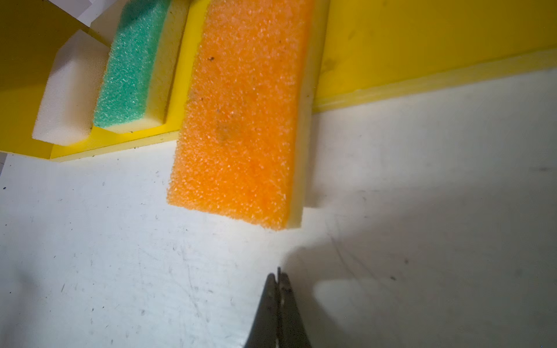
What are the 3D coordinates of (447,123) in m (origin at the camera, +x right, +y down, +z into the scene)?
(0.071, -0.018, 0.082)

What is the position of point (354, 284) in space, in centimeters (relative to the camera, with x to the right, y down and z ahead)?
(3.3, 4.6, 8.5)

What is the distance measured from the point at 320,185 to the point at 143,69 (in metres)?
0.149

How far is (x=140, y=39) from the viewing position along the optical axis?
6.07 inches

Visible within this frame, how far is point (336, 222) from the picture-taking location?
0.308 feet

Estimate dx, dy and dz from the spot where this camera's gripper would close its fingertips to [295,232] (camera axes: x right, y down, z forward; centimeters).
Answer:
(1.0, -2.1, 0.7)

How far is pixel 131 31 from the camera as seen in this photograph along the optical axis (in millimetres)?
165

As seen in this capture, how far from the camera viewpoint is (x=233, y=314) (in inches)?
4.27

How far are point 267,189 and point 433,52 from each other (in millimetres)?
85

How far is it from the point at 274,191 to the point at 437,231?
0.066 meters

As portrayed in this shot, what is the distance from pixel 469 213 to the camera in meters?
0.073

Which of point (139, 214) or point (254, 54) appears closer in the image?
point (254, 54)

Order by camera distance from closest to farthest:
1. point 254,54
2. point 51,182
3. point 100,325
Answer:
point 254,54
point 100,325
point 51,182

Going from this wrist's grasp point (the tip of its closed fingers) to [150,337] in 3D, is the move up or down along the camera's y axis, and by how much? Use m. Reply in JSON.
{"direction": "down", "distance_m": 0.055}

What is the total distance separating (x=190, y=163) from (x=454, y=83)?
0.423 feet

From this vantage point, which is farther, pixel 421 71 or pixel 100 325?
pixel 100 325

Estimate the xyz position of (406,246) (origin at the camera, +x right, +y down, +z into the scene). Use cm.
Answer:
(5.3, 2.9, 8.0)

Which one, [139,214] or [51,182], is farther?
[51,182]

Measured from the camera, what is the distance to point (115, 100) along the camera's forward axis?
158 mm

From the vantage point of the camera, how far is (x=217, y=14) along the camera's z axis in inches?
4.58

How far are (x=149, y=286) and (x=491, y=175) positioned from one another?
202 millimetres

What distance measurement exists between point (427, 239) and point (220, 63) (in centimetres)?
12.6

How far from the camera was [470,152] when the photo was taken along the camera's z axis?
0.076 metres

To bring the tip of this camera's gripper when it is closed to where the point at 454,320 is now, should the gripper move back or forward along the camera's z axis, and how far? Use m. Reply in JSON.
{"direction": "back", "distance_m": 0.025}

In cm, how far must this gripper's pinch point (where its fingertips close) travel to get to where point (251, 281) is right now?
2.0

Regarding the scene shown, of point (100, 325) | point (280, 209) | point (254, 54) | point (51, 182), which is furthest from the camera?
point (51, 182)

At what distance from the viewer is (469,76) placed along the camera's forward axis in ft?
0.259
